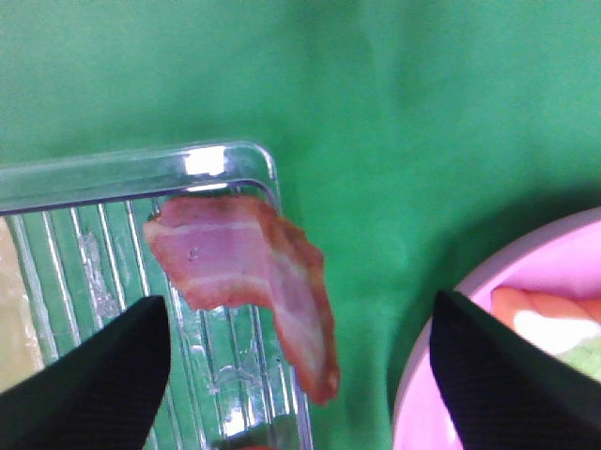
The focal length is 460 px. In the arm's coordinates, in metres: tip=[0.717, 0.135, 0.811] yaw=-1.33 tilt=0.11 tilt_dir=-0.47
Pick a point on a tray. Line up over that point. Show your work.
Tray: pixel (238, 398)
Spot straight below the gripper: (298, 326)
Offset right in the picture: about -0.019 m
Offset up in the picture: about -0.081 m
Picture right, in the arm's axes = (cos(yaw), sin(yaw)) = (cos(-1.33), sin(-1.33)) = (0.238, -0.971)
Picture up, in the arm's axes = (-sin(yaw), cos(yaw)) = (0.971, 0.238)
Move = offset right * picture right + offset up * picture up = -0.019 * (0.238, -0.971) + (-0.081) * (0.971, 0.238) = (-0.083, -0.001) m
Target = tip + move = (0.717, 0.135) + (-0.083, -0.001) = (0.634, 0.134) m
Length of the move = sqrt((-0.083)^2 + (-0.001)^2) = 0.083 m
Lined up before the move (within 0.02 m)? 0.083 >= 0.02, so no
